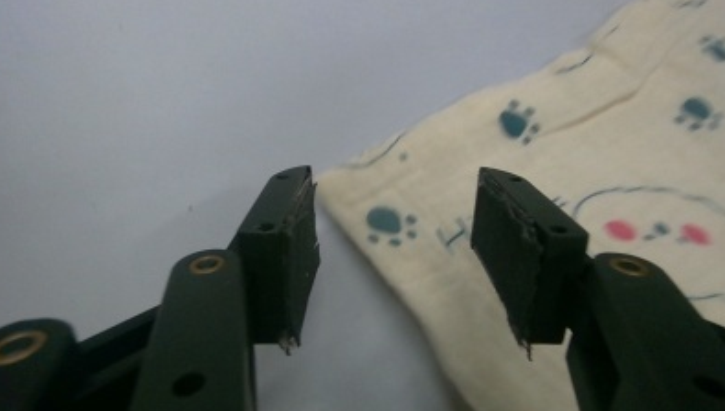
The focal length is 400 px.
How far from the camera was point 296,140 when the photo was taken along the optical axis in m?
0.14

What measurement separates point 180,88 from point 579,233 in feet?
0.46

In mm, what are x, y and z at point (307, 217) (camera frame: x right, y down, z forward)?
(-13, 3, 94)

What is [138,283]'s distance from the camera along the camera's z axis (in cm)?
11.6

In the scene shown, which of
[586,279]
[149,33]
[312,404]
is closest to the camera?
[586,279]

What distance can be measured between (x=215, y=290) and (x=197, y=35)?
129 millimetres

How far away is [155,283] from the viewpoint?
117 mm

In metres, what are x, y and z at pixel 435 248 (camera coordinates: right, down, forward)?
(0.024, 0.014, 0.127)

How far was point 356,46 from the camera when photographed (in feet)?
0.53

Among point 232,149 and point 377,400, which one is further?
point 232,149

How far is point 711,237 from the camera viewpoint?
136 mm

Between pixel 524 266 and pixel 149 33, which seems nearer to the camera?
pixel 524 266

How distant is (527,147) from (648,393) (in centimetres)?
10.3

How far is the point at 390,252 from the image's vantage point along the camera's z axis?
0.13 m

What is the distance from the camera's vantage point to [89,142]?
135 mm

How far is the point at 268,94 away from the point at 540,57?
0.12m

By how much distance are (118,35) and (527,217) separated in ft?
0.54

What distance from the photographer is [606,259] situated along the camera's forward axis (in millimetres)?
72

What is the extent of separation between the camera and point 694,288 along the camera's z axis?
4.83 inches

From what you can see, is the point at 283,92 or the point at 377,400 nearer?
the point at 377,400

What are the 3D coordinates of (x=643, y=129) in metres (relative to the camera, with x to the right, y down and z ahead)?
(0.111, -0.030, 0.154)

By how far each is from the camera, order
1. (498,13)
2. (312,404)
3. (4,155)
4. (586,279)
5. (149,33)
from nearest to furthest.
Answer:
1. (586,279)
2. (312,404)
3. (4,155)
4. (149,33)
5. (498,13)

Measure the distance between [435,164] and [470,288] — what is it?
0.04m
